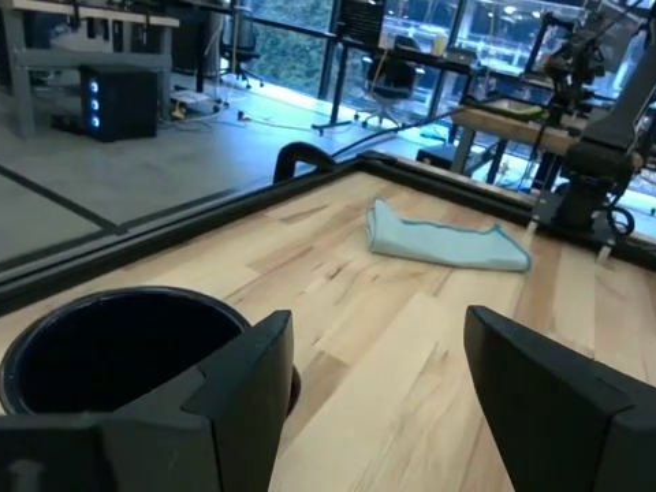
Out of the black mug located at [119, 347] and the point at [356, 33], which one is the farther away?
the point at [356, 33]

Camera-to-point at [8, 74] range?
2.9 metres

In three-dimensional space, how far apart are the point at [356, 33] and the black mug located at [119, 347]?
3.9 metres

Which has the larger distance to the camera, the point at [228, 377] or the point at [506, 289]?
the point at [506, 289]

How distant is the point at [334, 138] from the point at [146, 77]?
1.6 metres

